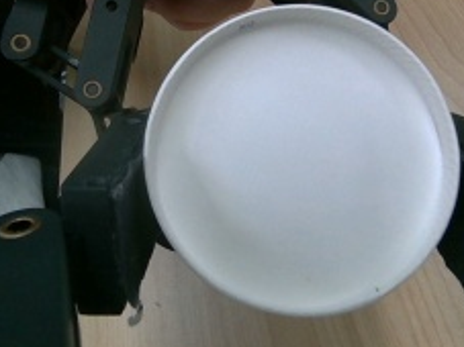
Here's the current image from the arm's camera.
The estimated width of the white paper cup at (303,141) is 2 inches.
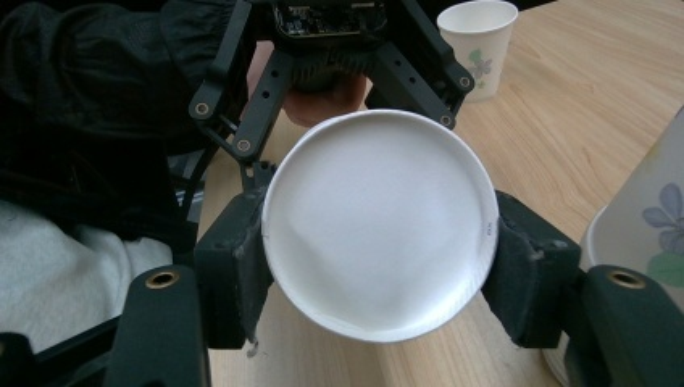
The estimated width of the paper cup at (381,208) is 2 inches.
